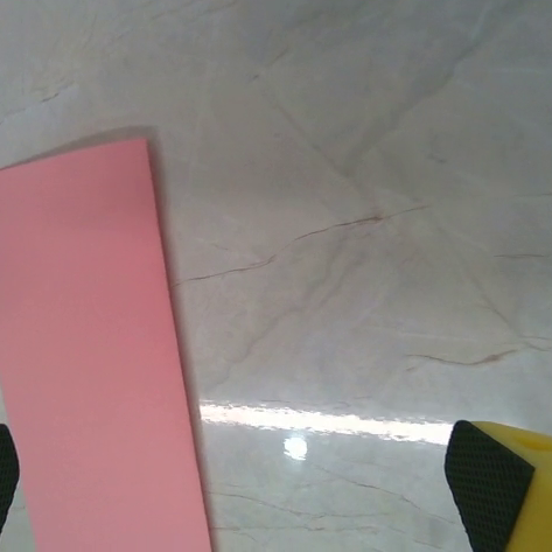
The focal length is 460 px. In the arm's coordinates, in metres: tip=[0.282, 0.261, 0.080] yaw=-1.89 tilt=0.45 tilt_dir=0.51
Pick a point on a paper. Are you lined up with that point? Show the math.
Paper: at (63, 225)
Spot straight below the gripper: (297, 345)
Error right in the picture ≈ -0.094 m
Error up in the picture ≈ 0.041 m
Picture right, in the arm's axes = (cos(yaw), sin(yaw)) = (cos(-1.89), sin(-1.89)) = (-0.314, -0.949)
Picture up, in the arm's axes = (-sin(yaw), cos(yaw)) = (0.949, -0.314)
Move = error right * picture right + error up * picture up = -0.094 * (-0.314, -0.949) + 0.041 * (0.949, -0.314) = (0.068, 0.076) m
New position = tip + move = (0.282, 0.261) + (0.068, 0.076) = (0.350, 0.337) m
Length of the move = sqrt(0.068^2 + 0.076^2) = 0.102 m
Lined up (within 0.02 m)? 0.102 >= 0.02, so no
